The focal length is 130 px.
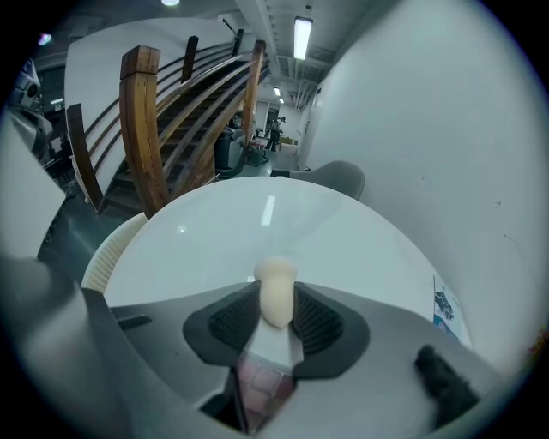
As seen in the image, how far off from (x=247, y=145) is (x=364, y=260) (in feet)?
8.341

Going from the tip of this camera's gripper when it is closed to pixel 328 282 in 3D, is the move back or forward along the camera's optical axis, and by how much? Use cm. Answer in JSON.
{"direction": "forward", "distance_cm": 3.4}

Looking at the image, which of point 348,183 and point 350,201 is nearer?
point 350,201

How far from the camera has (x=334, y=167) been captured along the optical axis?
65.7 centimetres

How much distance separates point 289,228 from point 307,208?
0.251 feet

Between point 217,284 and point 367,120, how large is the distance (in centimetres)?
101.1

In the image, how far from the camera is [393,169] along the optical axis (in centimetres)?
40.4

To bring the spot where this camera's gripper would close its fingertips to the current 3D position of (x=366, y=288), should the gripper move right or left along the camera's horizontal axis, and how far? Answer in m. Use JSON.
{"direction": "right", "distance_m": 0.123}

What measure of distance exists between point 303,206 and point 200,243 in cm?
19.3

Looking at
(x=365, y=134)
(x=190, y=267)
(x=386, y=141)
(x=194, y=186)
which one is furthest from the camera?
(x=194, y=186)

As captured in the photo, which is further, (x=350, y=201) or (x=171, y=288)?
(x=350, y=201)

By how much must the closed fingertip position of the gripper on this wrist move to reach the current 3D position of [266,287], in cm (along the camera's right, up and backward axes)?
(-0.4, -0.7, 0.3)

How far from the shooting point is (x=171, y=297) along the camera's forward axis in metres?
0.092

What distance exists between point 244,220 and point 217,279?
97mm

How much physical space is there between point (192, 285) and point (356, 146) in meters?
1.001

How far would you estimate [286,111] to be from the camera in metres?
3.299

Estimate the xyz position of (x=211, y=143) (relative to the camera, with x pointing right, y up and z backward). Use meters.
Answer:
(-0.814, 0.907, -1.331)

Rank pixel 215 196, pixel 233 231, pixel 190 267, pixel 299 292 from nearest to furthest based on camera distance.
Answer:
pixel 299 292 < pixel 190 267 < pixel 233 231 < pixel 215 196

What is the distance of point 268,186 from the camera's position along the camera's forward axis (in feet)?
0.960

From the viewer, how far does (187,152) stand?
1.094 meters

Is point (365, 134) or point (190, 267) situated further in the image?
point (365, 134)

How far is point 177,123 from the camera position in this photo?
2.150 feet

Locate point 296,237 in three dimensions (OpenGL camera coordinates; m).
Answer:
(0.026, -0.027, -0.190)

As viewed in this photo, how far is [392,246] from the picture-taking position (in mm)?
216

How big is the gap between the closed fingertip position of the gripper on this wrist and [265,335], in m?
0.055

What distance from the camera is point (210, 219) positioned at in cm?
18.0

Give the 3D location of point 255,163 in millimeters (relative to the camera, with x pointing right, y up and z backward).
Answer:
(-488, 1139, -2516)
